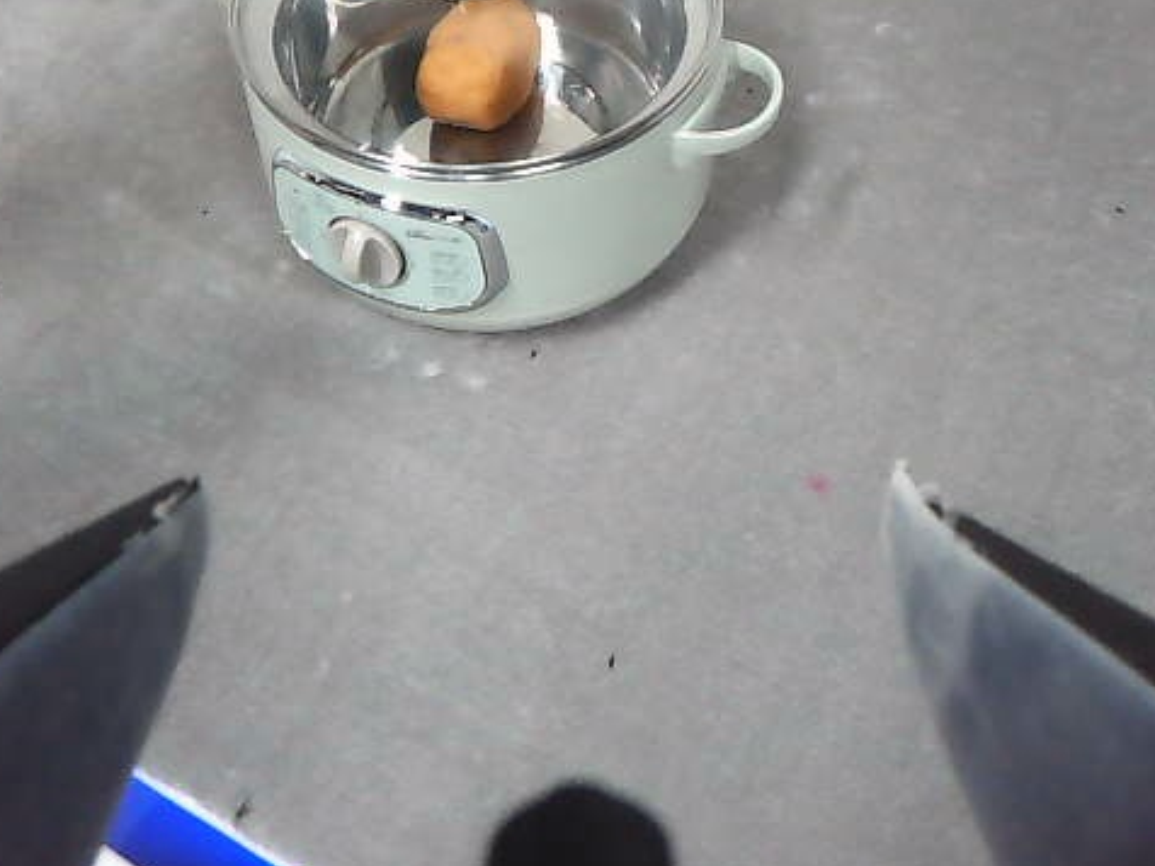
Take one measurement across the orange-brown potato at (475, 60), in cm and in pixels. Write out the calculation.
True size ≈ 6.2 cm
Edge pixels: (423, 51), (537, 71)
Size in pixels = √((537 − 423)² + (71 − 51)²) = 116 px
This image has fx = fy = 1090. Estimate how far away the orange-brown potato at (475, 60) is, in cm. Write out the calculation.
Depth = focal length × true size ÷ size in pixels = 1090 × 6.2 ÷ 116 = 58.3 cm
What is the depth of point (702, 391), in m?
0.56
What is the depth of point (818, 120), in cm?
66.8
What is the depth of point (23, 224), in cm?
62.0
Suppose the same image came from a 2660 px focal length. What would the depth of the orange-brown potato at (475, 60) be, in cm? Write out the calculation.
Depth = focal length × true size ÷ size in pixels = 2660 × 6.2 ÷ 116 = 142.2 cm
